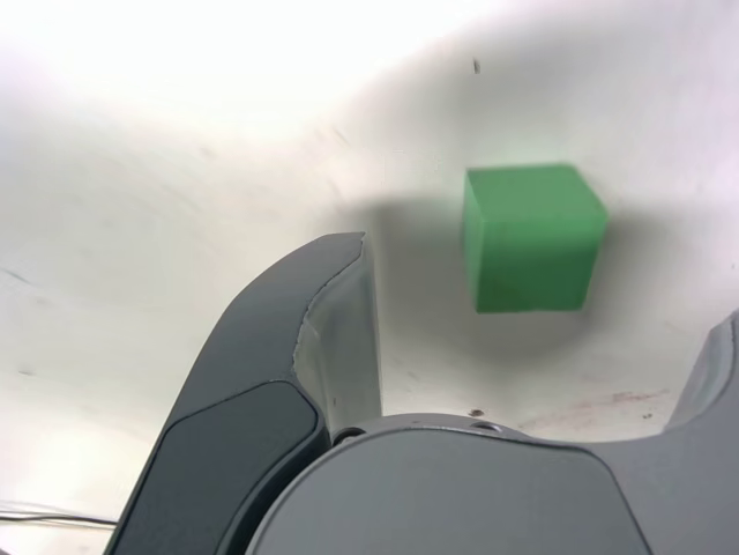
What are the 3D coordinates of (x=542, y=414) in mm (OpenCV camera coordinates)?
(100, 78, 256)

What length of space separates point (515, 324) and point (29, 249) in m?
0.232

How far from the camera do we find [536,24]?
0.143 metres

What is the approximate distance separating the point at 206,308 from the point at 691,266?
0.222 metres

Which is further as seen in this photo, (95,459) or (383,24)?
(95,459)

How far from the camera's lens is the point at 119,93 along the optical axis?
16.3 centimetres

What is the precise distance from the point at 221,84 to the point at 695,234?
0.639ft

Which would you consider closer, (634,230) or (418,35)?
(418,35)

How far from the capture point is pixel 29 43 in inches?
6.07

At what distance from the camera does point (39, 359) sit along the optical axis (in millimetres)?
254

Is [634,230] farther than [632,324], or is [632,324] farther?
[632,324]

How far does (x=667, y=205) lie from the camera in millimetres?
177

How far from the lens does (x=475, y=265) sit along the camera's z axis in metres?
0.160

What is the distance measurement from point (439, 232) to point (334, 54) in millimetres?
80

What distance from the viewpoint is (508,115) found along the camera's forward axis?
160mm

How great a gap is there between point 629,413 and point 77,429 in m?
0.342

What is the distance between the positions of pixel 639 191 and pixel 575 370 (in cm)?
10.1

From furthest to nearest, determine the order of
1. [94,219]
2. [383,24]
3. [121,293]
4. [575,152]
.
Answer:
[121,293]
[94,219]
[575,152]
[383,24]

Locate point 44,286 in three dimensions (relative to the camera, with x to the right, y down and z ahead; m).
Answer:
(-0.159, 0.004, 0.220)

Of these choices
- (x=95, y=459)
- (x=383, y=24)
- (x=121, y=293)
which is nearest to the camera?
(x=383, y=24)

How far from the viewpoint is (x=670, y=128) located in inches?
6.27

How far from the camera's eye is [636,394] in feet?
0.792

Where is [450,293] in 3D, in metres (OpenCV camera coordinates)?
(0.039, 0.007, 0.208)
